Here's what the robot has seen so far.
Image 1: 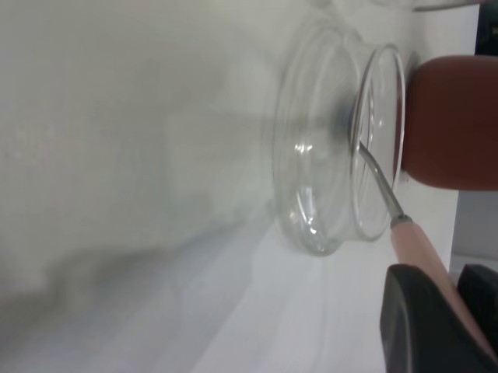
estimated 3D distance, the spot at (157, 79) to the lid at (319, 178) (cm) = 11
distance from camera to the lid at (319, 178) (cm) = 20
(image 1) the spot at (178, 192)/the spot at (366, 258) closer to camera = spot at (178, 192)
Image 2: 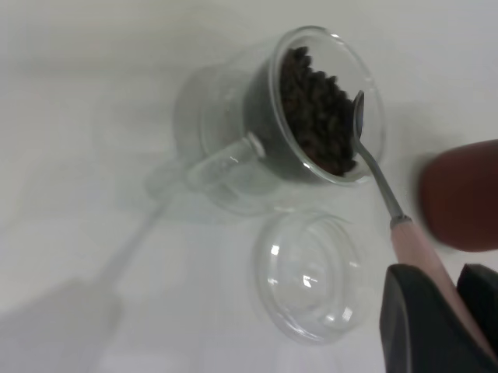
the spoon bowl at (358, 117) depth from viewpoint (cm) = 28
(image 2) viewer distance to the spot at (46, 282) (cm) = 22
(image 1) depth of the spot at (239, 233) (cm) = 14
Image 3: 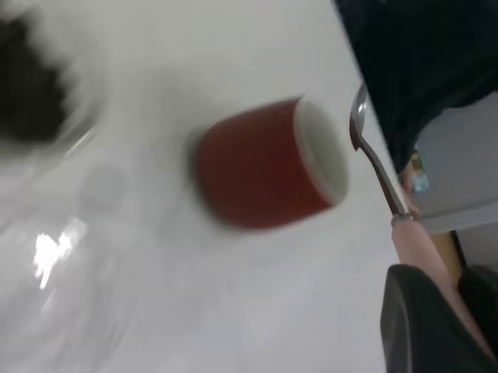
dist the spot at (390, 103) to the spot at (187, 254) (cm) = 97
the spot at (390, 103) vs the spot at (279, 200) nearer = spot at (279, 200)
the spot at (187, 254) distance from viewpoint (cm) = 31
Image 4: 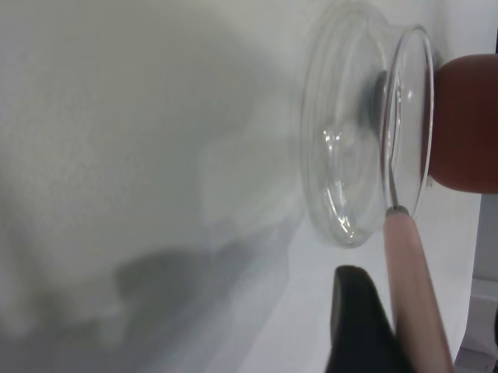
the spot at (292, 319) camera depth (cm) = 16
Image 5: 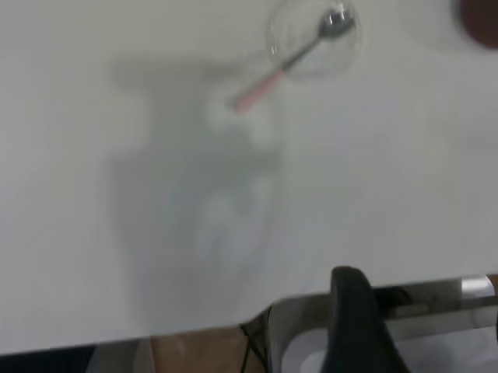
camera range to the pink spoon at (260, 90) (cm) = 46
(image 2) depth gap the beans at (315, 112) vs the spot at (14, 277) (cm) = 5
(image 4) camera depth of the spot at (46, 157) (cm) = 7
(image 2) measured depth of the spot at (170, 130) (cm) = 28
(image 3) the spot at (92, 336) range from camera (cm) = 24
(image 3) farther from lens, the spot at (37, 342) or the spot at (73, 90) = spot at (73, 90)
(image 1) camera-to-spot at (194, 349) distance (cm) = 13
